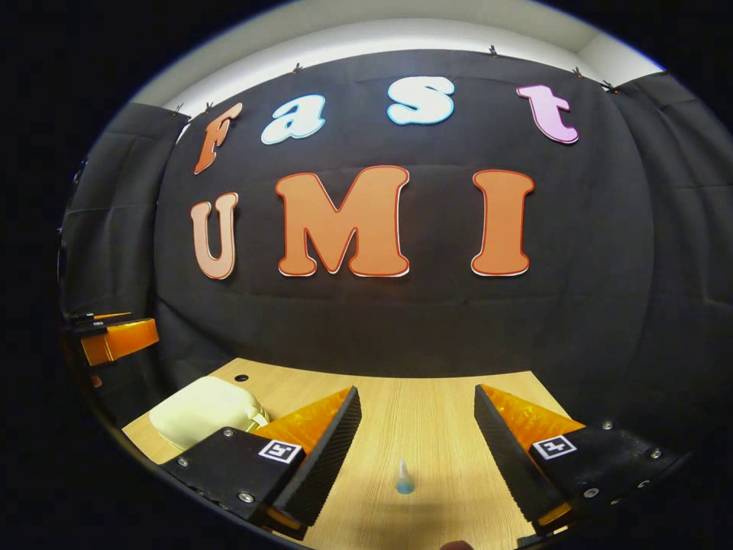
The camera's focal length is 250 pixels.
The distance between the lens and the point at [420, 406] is fifty-six centimetres.
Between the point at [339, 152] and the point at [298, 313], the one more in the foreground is the point at [339, 152].
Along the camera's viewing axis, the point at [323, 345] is seventy-five centimetres out.
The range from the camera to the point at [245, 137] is sixty-eight centimetres.
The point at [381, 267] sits sixty-four centimetres from the camera.
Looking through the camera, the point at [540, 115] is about forty-six centimetres away.
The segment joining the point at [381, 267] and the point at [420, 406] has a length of forty-three centimetres.
